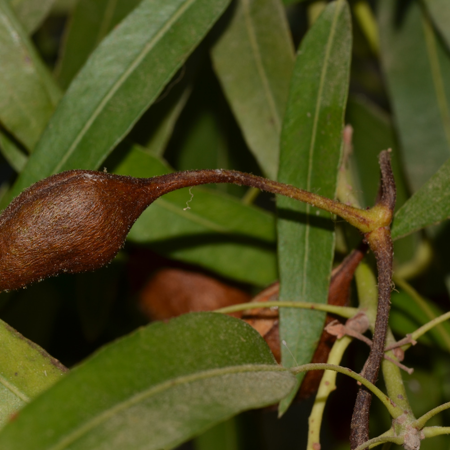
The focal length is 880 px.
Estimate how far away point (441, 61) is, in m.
0.150
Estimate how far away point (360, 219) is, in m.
0.107
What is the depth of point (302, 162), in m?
0.120
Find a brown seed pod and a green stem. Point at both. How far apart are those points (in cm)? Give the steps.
Brown seed pod: at (78, 224), depth ≈ 9.8 cm
Green stem: at (291, 305), depth ≈ 11.3 cm
Offset in the image plane ≈ 2.8 cm
Depth offset = 11.3 - 9.8 = 1.5 cm
Straight-line distance = √(offset in the image plane² + depth offset²) = √(2.8² + 1.5²) = 3.2 cm
